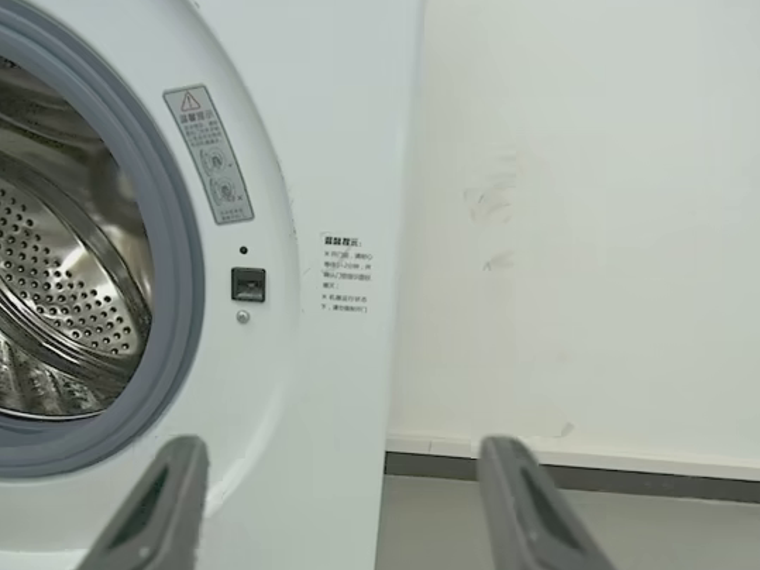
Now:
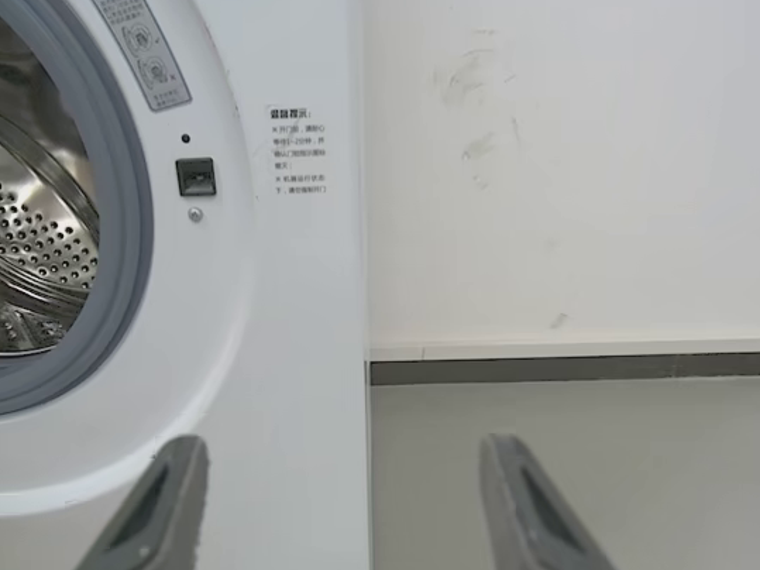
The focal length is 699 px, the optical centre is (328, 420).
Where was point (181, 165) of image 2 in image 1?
[236, 273]
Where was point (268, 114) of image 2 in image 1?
[322, 240]
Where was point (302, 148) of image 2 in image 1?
[349, 272]
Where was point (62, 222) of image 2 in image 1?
[101, 290]
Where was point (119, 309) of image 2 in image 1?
[159, 393]
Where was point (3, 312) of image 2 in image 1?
[34, 370]
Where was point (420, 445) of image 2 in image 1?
[420, 538]
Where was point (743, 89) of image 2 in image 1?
[755, 234]
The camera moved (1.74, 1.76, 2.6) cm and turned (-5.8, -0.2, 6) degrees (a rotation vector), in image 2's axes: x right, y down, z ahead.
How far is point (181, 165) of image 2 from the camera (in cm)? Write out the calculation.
Match in image 1: (236, 273)
Lens distortion: small
With the camera's turn undone = (236, 273) rotated by (5.8, 0.2, -6) degrees = (217, 208)
Shift in y = 208 - 165 = 43 px
Pixels from centre = 208 - 420 = -212 px
Depth = (focal length * move down - pixels from centre * move ahead) / shift = (699 * 1.76 - (-212) * 2.6) / 43 = (1230.24 - (-551.2)) / 43 = 1781.44 / 43 = 41.4 cm
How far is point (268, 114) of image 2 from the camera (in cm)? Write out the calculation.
Match in image 1: (322, 240)
Lens distortion: small
With the camera's turn undone = (322, 240) rotated by (5.8, 0.2, -6) degrees = (301, 164)
Shift in y = 164 - 114 = 50 px
Pixels from centre = 164 - 420 = -256 px
Depth = (focal length * move down - pixels from centre * move ahead) / shift = (699 * 1.76 - (-256) * 2.6) / 50 = (1230.24 - (-665.6)) / 50 = 1895.84 / 50 = 37.9 cm
